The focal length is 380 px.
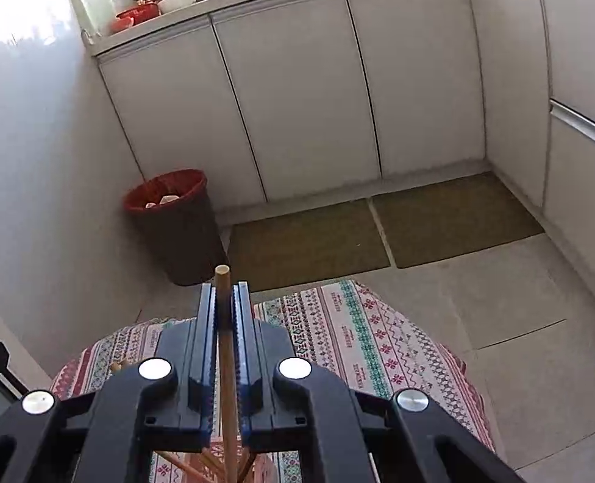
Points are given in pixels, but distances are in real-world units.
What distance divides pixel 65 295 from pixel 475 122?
132.3cm

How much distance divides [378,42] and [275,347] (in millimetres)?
1115

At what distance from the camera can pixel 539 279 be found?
0.841 metres

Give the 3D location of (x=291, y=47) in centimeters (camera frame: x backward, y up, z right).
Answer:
(-99.4, 56.2, 0.1)

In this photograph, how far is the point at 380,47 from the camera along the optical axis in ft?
3.277

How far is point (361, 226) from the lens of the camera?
1222 millimetres

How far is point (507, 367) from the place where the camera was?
0.685m

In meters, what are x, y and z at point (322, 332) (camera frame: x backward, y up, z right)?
(-0.555, -0.136, 0.040)

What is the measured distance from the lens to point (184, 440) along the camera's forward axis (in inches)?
2.61

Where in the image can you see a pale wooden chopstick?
(225, 374)

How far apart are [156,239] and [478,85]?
1136mm

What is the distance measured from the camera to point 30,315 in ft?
1.987

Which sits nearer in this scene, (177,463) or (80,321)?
(177,463)

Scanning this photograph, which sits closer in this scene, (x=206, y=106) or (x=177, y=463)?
(x=177, y=463)

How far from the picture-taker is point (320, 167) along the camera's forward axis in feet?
4.055

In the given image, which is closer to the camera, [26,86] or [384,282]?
[26,86]

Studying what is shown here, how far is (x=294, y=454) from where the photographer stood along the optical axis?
404 mm

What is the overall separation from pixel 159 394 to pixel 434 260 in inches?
40.44
